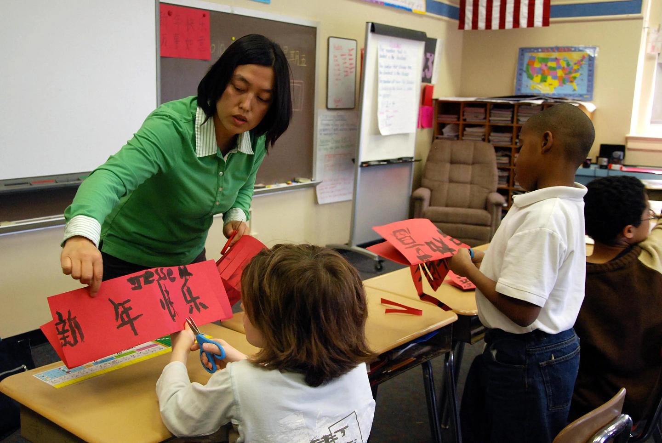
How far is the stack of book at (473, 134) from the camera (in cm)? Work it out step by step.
Endpoints: (463, 132), (485, 133)
Real size ≈ 20.5 cm
Size in pixels = √((485 − 463)² + (133 − 132)²) = 22 px
Focal length ≈ 600 px
Depth = focal length × real size / size in pixels = 600 × 20.5 / 22 = 559.1 cm
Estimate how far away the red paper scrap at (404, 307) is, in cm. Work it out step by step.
Endpoints: (380, 302), (421, 315)
Real size ≈ 13.1 cm
Size in pixels = √((421 − 380)² + (315 − 302)²) = 43 px
Depth = focal length × real size / size in pixels = 600 × 13.1 / 43 = 182.8 cm
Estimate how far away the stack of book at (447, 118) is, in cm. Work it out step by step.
Endpoints: (436, 118), (459, 118)
Real size ≈ 21.1 cm
Size in pixels = 459 − 436 = 23 px
Depth = focal length × real size / size in pixels = 600 × 21.1 / 23 = 550.4 cm
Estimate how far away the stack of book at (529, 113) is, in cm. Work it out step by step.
Endpoints: (517, 123), (541, 105)
Real size ≈ 25.9 cm
Size in pixels = √((541 − 517)² + (123 − 105)²) = 30 px
Depth = focal length × real size / size in pixels = 600 × 25.9 / 30 = 518.0 cm
